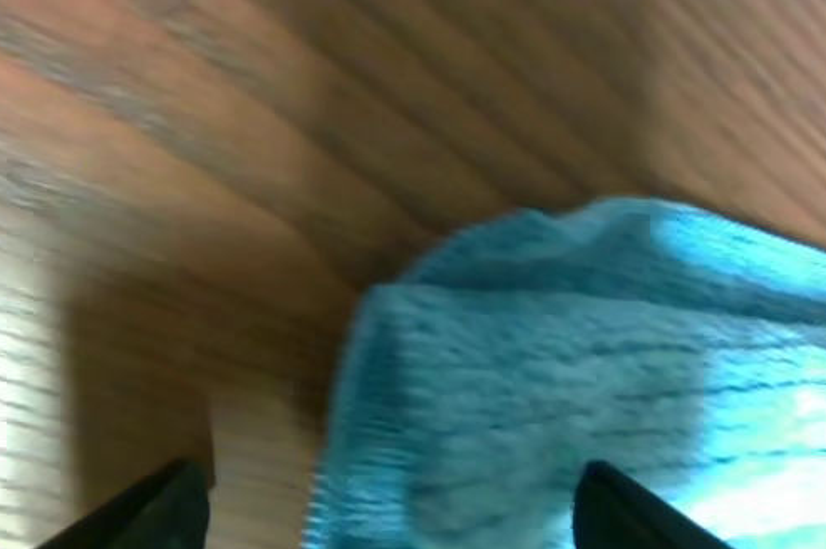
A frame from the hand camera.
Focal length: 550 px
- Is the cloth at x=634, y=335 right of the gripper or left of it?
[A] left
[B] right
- B
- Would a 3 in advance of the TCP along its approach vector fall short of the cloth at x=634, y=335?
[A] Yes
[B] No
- B
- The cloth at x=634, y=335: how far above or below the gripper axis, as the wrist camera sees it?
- up 0.3 in
